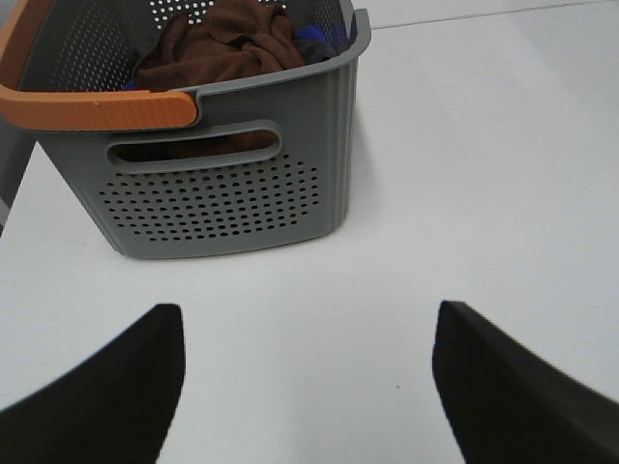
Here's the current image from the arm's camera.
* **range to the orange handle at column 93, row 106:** 30 cm
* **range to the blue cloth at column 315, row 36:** 56 cm
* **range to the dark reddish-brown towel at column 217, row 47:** 49 cm
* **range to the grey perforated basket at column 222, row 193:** 38 cm
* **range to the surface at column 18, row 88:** 34 cm
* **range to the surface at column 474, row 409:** 10 cm
